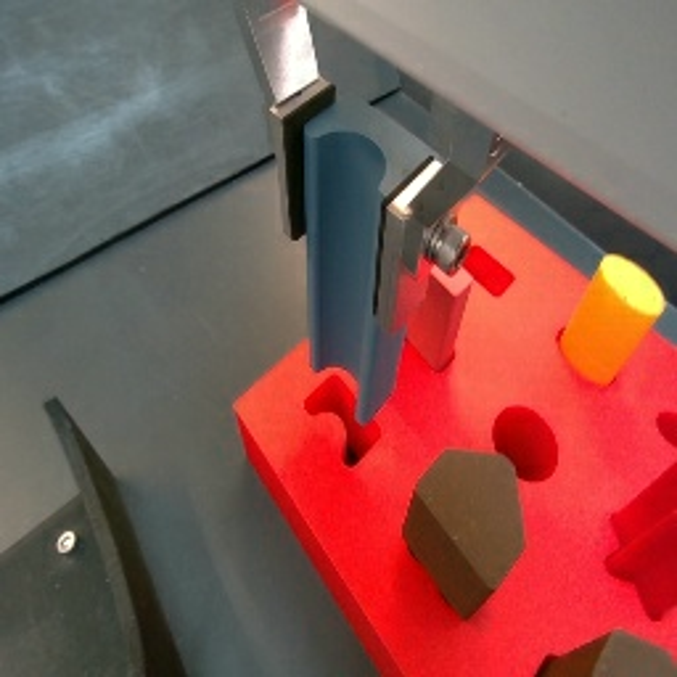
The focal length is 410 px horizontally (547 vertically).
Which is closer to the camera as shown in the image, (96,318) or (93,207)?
(96,318)

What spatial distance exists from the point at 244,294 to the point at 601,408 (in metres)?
0.260

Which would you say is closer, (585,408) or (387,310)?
(387,310)

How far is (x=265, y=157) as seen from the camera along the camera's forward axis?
0.429m

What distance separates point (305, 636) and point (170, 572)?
85 mm

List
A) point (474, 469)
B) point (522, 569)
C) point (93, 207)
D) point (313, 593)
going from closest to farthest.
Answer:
point (474, 469) → point (522, 569) → point (313, 593) → point (93, 207)

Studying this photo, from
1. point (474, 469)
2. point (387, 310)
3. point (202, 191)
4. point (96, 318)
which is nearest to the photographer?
point (387, 310)

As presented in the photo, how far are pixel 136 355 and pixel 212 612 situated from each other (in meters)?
0.158

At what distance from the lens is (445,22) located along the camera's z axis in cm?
6.8

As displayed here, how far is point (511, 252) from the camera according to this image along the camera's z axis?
29.9 cm

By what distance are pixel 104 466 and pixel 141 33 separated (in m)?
0.302

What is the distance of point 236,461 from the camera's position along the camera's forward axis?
0.276 metres

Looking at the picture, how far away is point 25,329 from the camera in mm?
327

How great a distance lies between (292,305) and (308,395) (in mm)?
110

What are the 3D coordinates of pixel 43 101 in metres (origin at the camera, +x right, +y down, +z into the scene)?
(-0.243, -0.150, 0.346)

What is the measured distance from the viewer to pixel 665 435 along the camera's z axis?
0.812 feet

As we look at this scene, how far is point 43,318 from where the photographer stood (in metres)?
0.332

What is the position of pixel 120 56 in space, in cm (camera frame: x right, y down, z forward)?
(-19.1, -19.2, 37.0)

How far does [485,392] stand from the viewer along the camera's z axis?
0.799 feet

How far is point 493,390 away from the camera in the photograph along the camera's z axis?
0.244 metres

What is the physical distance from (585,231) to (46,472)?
1.513 ft

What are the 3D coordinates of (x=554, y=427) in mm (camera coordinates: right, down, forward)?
(127, 38, 233)

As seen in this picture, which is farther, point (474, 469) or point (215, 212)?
point (215, 212)
